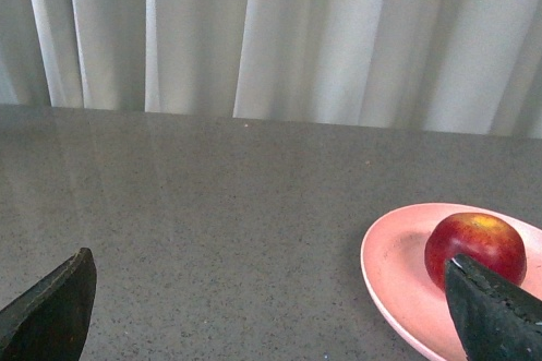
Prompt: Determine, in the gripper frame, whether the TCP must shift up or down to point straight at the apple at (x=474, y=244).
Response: down

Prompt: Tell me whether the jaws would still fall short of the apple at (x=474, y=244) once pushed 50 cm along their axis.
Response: no

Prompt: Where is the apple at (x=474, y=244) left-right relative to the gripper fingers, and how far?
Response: right: 0.20 m

